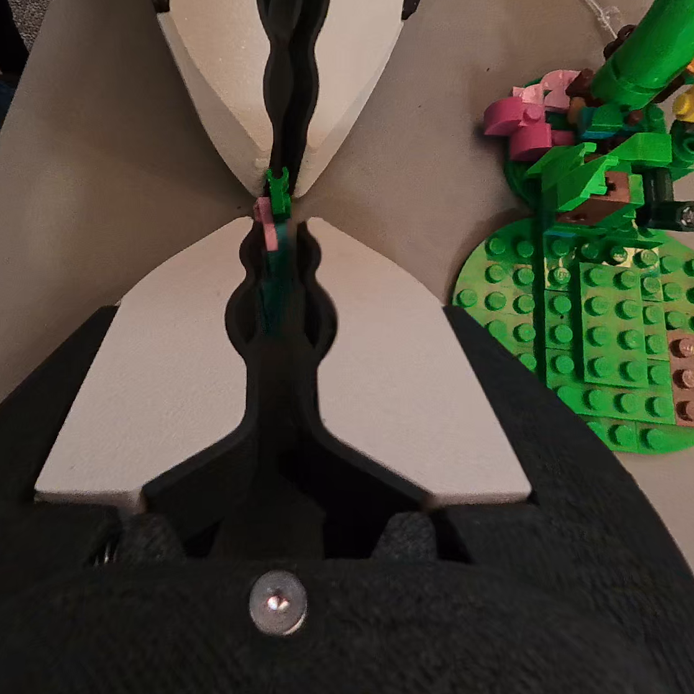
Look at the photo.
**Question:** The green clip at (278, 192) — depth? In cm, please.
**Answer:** 13.0 centimetres

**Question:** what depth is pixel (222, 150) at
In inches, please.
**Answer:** 5.0 inches

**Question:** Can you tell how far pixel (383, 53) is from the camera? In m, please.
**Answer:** 0.121 metres

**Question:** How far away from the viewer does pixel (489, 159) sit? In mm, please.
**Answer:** 155 millimetres

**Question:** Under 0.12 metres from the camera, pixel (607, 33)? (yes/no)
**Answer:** No

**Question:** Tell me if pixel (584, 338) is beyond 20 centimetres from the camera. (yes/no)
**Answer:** No

